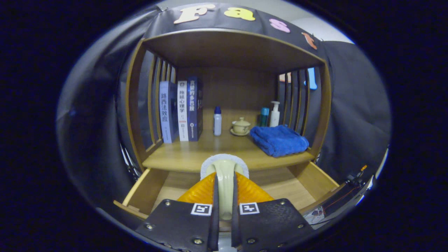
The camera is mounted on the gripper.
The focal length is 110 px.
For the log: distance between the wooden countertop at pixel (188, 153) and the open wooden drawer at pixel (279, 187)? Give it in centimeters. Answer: They're about 31.9 centimeters apart.
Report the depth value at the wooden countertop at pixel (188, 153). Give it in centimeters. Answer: It's roughly 32.0 centimeters from the lens.
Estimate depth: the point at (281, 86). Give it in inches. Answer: It's 21.4 inches away.
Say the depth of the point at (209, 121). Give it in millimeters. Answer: Its depth is about 571 millimeters.
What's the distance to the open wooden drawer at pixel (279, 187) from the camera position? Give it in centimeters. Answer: 30.5 centimeters or so.
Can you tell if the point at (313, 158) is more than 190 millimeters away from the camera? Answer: Yes
